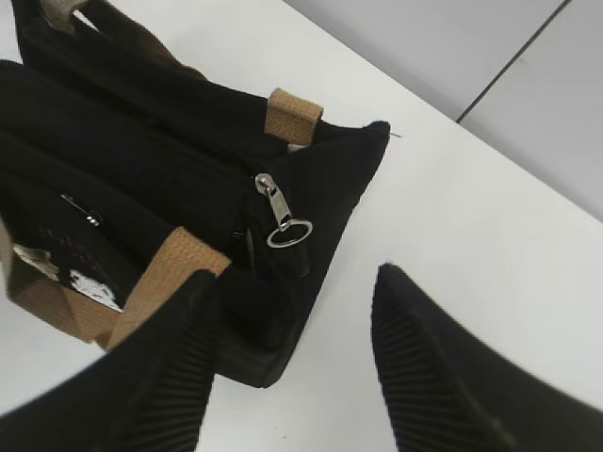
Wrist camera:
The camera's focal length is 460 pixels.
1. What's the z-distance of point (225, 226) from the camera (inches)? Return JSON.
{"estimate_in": 7.8}
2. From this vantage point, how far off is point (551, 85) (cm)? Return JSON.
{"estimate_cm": 39.4}
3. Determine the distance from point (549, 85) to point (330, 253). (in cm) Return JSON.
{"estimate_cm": 23.6}
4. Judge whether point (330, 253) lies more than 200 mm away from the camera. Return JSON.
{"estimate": true}
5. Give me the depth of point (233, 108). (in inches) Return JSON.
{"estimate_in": 8.8}
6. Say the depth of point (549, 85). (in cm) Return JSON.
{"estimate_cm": 39.5}
